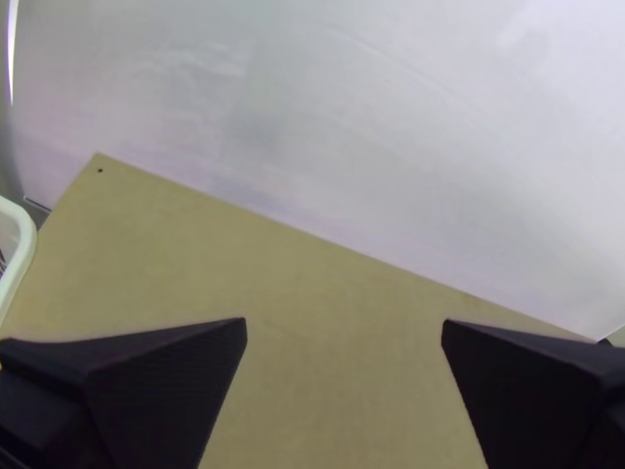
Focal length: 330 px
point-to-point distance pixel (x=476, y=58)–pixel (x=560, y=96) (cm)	14.4
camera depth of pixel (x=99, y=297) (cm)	27.5
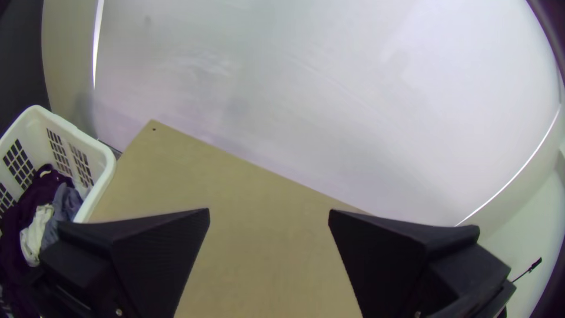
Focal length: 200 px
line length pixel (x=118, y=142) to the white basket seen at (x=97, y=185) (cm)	53.1
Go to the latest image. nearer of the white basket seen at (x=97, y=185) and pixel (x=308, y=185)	white basket seen at (x=97, y=185)
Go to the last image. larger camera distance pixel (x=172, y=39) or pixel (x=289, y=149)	pixel (x=289, y=149)
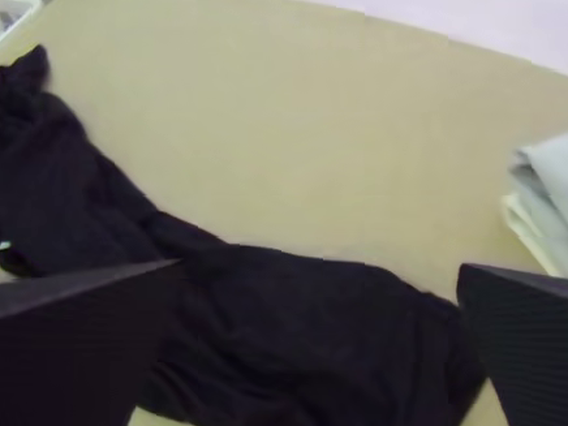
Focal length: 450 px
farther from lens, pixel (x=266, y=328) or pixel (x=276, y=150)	pixel (x=276, y=150)
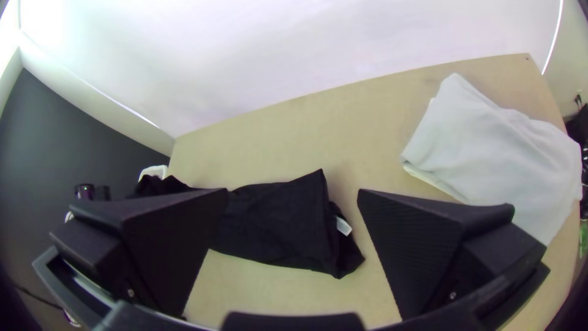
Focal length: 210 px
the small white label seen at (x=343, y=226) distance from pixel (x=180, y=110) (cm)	84.1
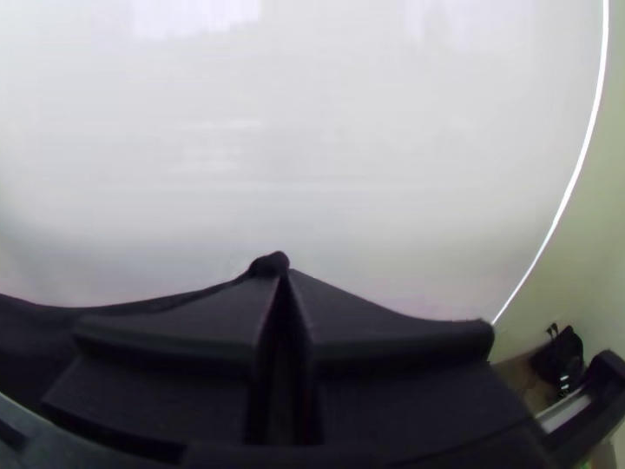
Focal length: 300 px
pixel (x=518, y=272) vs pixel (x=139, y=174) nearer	pixel (x=139, y=174)
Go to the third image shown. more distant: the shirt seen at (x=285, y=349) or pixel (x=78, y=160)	pixel (x=78, y=160)
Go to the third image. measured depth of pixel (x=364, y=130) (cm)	40.8
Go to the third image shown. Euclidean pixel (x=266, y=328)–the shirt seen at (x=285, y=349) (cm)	2.2
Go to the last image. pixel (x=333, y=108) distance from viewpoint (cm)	36.5
